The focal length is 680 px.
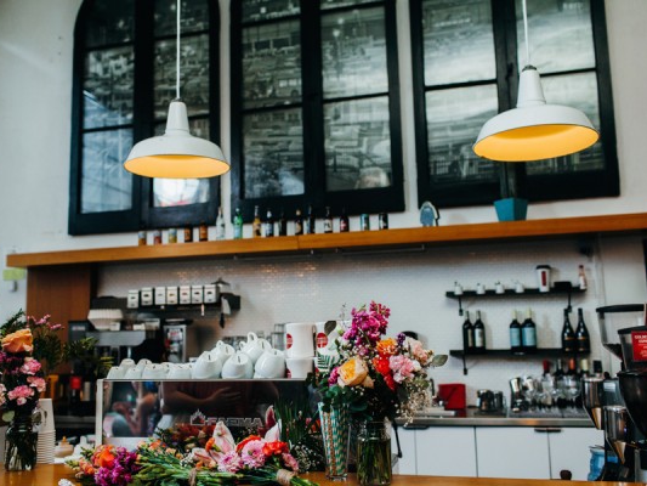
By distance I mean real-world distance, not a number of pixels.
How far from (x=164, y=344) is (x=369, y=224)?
1727 millimetres

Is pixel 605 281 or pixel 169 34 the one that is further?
pixel 169 34

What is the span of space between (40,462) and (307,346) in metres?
1.08

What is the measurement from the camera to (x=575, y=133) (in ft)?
9.72

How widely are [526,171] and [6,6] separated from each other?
4.85m

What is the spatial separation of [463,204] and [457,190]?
0.37 feet

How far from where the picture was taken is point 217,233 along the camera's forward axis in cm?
512

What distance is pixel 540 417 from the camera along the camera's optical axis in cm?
398

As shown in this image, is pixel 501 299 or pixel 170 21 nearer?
pixel 501 299

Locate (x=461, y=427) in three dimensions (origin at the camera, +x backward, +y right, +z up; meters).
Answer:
(-4.06, 0.82, -1.10)

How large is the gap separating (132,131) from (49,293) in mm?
1483

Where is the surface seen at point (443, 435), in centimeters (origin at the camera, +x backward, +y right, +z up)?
(-408, 72, -115)

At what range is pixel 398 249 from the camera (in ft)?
15.9

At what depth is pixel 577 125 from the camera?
8.80 ft

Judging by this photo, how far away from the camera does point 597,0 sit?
4790 millimetres

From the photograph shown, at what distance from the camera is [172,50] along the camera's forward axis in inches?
223

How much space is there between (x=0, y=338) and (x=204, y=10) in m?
3.97

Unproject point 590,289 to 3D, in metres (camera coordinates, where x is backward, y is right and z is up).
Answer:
(-4.58, 1.79, -0.31)

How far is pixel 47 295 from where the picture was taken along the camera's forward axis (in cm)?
542

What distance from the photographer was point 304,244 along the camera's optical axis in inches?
183

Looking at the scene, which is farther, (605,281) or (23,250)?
(23,250)
